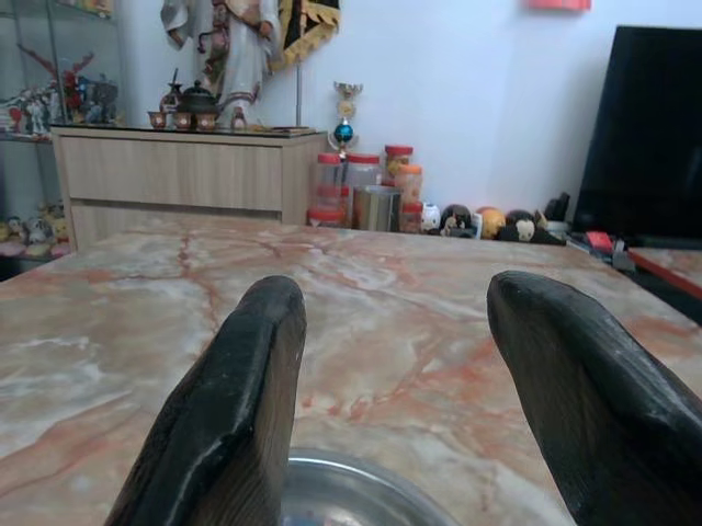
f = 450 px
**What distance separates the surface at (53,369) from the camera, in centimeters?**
About 38.4 cm from the camera.

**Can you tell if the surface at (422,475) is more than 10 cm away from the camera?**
yep

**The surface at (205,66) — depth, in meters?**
Its depth is about 1.178 m.

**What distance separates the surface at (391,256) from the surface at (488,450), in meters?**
Somewhere around 0.454 m.

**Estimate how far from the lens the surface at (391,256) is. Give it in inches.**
Depth: 29.5 in.

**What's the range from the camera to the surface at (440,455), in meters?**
Close to 0.313 m.

